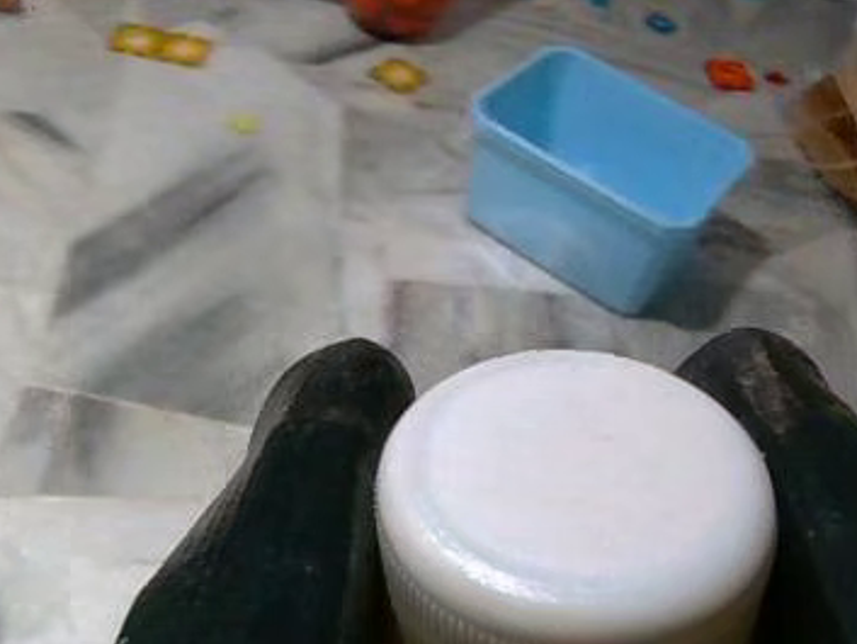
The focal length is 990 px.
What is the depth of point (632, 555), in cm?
6.1
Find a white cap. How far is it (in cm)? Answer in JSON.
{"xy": [581, 521], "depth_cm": 6.2}
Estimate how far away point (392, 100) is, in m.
1.410
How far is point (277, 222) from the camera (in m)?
1.198
